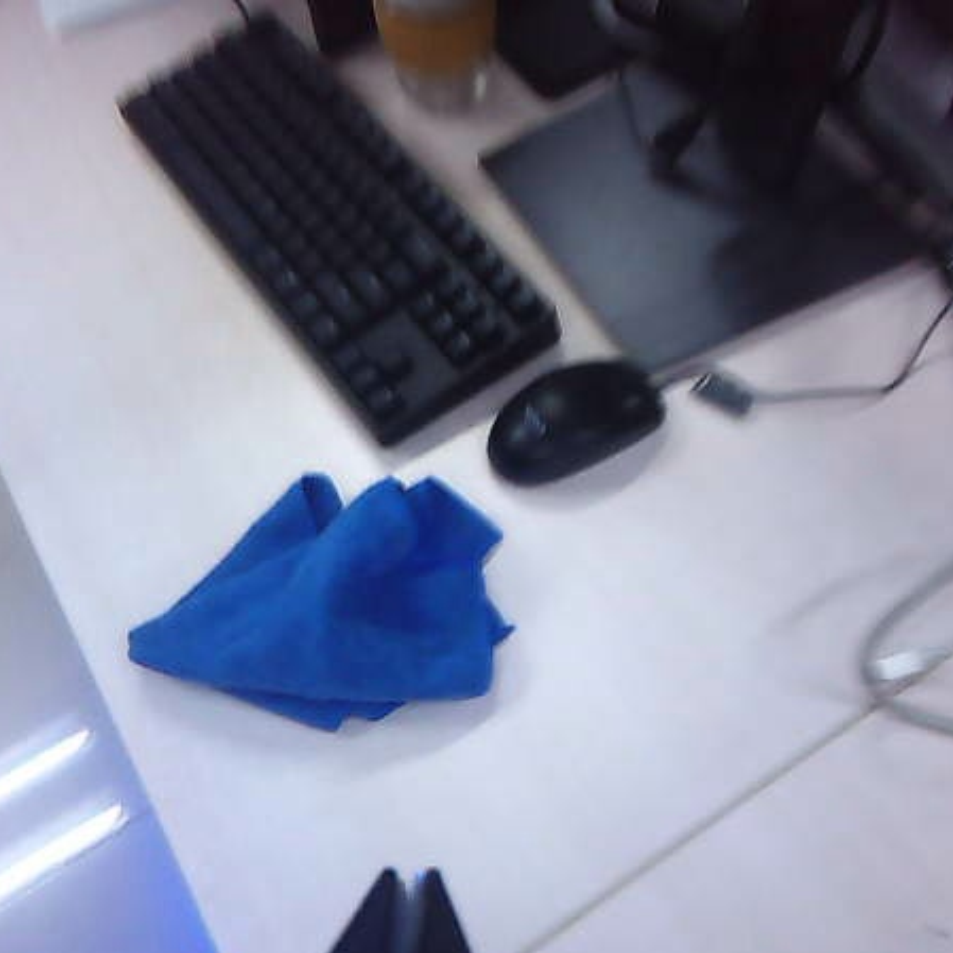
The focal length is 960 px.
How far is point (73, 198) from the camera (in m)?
0.704
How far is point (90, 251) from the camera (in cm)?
68.0
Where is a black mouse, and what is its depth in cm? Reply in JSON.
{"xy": [578, 417], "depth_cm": 55.9}
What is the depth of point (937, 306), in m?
0.624
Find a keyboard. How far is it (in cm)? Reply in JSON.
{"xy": [338, 226], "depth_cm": 63.3}
